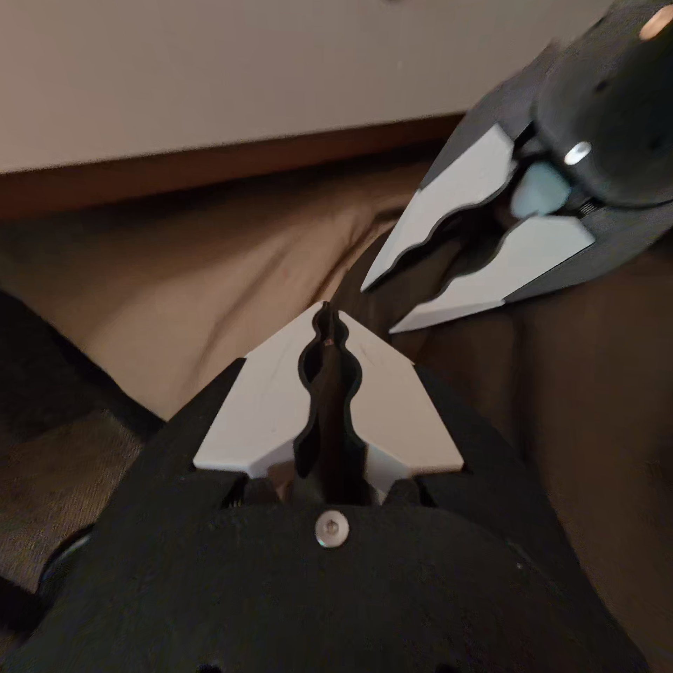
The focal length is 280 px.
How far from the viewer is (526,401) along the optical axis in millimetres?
150

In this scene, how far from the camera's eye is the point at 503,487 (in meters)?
0.061

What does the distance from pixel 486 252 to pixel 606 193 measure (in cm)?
7.6

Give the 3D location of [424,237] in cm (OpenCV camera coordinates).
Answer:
(4.7, -5.3, 15.1)

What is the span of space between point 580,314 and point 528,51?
21.4 cm

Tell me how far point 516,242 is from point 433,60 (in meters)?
0.135

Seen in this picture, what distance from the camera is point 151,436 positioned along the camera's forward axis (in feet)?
0.874

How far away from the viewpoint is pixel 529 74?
0.394 feet

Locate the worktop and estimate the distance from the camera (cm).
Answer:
[255,73], 12.7 cm

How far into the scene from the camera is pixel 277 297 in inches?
8.02

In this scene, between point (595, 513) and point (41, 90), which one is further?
point (595, 513)

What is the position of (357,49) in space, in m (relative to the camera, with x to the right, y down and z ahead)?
(0.011, -0.153, 0.151)

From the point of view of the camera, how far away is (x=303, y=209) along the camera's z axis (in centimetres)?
20.9

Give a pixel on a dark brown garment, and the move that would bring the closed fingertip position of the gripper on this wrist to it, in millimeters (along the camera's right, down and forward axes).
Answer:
(582, 400), offset (125, 47, -9)

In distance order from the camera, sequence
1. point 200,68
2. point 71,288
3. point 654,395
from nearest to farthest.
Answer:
point 200,68, point 654,395, point 71,288

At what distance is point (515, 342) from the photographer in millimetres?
163

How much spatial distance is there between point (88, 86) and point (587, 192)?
197 mm

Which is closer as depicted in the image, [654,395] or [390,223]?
[654,395]

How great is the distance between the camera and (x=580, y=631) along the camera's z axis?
0.130 ft
